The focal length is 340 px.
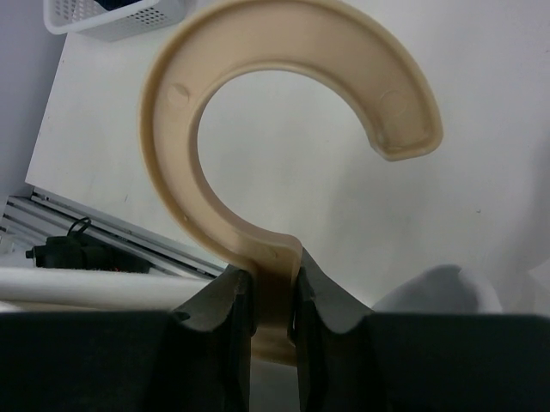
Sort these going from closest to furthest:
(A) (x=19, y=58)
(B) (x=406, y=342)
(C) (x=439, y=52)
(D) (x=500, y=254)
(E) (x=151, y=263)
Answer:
(B) (x=406, y=342), (D) (x=500, y=254), (C) (x=439, y=52), (E) (x=151, y=263), (A) (x=19, y=58)

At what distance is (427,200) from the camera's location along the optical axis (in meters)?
0.475

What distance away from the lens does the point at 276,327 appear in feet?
0.375

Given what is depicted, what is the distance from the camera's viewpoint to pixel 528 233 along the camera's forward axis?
434 mm

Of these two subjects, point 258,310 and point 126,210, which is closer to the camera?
point 258,310

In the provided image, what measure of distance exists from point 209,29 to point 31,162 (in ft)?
2.766

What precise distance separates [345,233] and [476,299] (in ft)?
0.639

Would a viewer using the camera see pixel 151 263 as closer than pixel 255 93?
No

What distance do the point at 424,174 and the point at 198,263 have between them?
1.280ft

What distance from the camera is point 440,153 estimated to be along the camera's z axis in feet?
1.555

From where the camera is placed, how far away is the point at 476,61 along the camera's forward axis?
46.8 cm

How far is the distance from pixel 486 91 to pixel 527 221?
0.185m

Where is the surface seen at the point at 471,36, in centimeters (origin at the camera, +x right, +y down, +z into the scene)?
(27.4, -24.6, 47.2)

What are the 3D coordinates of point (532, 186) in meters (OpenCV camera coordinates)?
(0.333, -0.030, 0.436)

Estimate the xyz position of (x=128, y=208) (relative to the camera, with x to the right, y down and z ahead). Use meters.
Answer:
(-0.285, -0.003, 0.637)

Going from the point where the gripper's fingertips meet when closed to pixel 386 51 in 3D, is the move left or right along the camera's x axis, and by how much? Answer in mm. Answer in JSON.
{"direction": "right", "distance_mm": 27}

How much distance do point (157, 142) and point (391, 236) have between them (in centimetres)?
44.6

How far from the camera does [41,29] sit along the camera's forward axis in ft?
2.303

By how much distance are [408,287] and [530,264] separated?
15.4 centimetres

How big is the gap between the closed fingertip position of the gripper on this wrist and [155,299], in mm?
62

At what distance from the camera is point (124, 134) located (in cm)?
65.3

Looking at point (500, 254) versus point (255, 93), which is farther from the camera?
point (255, 93)

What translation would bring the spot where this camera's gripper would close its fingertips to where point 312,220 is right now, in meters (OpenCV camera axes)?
(0.054, -0.003, 0.375)

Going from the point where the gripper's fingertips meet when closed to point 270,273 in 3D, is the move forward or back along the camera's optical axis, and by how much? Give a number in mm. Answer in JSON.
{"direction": "back", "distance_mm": 41}

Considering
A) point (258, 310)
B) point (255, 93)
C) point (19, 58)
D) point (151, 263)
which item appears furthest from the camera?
point (19, 58)

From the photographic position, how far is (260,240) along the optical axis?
104mm

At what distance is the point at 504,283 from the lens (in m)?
0.438
